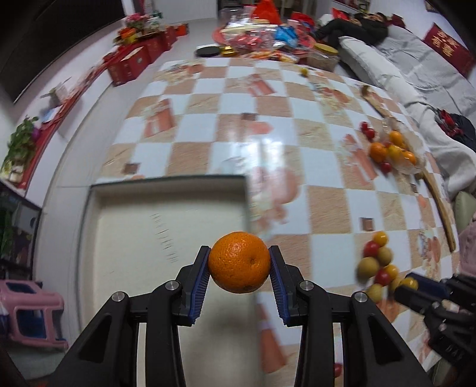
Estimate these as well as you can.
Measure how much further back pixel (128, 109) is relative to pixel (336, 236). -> Approx. 90.2 centimetres
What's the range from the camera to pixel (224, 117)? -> Approx. 27.8 centimetres
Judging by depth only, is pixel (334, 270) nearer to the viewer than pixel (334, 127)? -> Yes
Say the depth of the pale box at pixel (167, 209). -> Approx. 20.9 centimetres
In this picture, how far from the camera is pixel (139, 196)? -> Approx. 21.3 centimetres
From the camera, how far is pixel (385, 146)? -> Approx. 23.7 centimetres
